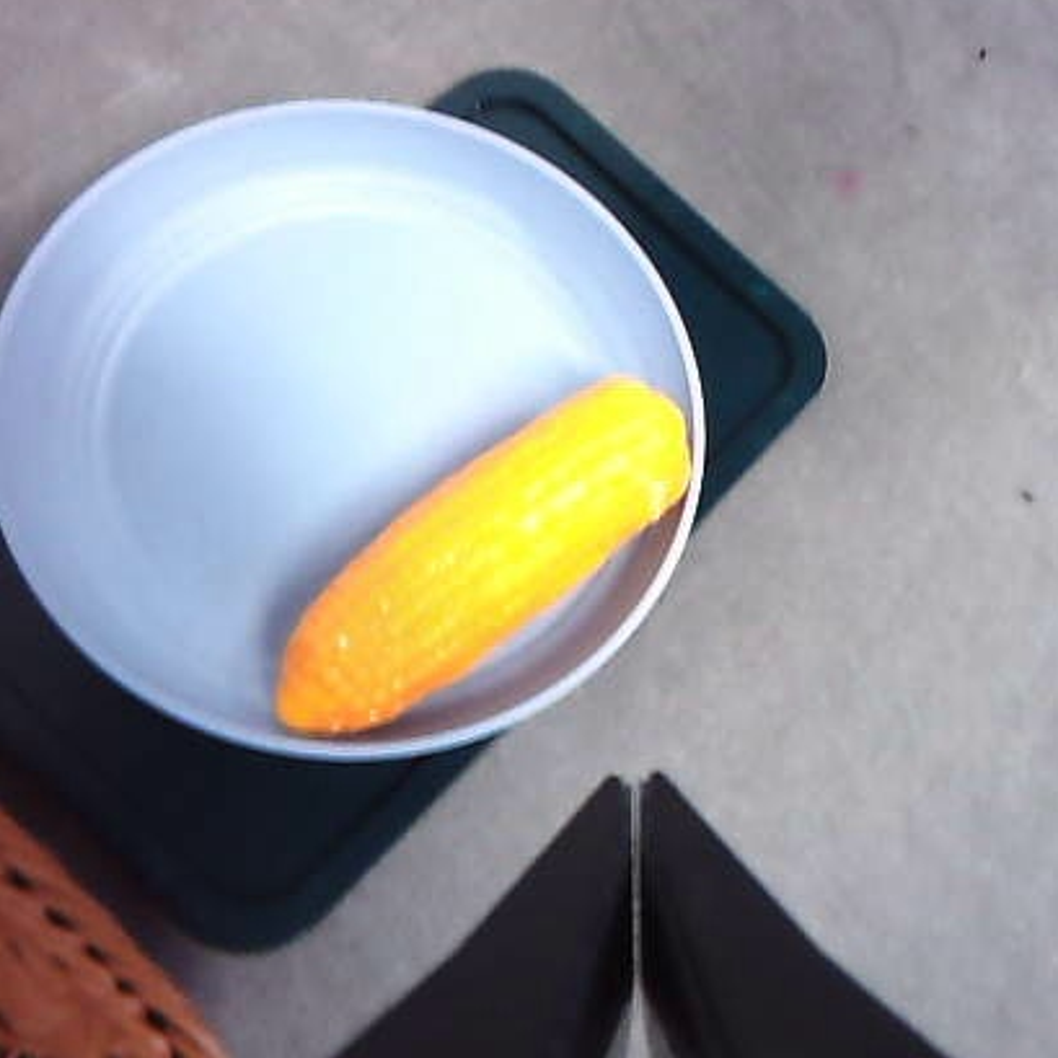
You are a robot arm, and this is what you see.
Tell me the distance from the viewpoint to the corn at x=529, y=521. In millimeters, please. 320 mm.
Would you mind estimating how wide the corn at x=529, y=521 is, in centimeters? 4.7 cm.
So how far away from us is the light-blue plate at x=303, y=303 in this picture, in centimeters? 37.6 cm.
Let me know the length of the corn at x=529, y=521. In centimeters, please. 13.9 cm.
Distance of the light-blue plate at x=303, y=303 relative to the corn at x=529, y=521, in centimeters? 11.8 cm.
